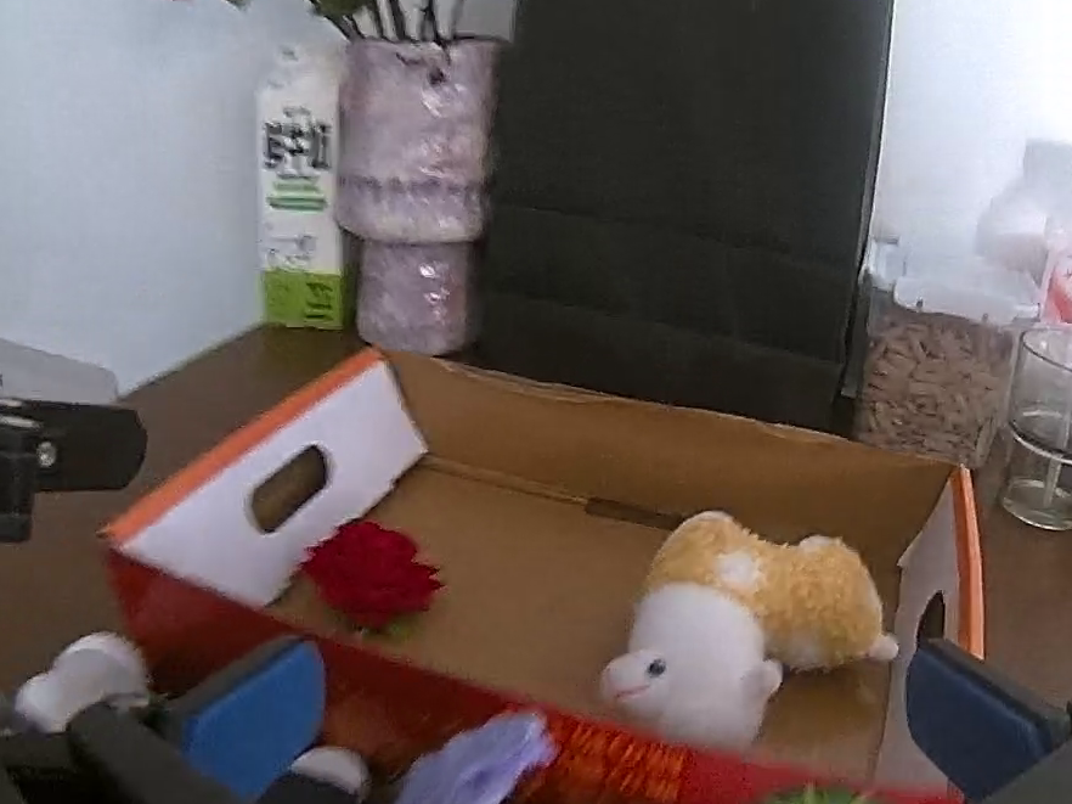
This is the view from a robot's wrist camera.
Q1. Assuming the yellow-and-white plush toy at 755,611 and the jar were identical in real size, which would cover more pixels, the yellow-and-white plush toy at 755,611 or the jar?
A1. The yellow-and-white plush toy

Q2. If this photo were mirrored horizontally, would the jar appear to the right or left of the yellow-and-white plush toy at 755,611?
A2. Left

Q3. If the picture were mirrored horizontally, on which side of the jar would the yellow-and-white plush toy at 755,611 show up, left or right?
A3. Right

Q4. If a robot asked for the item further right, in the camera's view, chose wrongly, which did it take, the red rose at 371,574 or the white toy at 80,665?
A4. The white toy

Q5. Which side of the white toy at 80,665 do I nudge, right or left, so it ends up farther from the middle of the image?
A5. Right

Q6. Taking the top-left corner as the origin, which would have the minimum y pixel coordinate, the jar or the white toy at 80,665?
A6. The jar

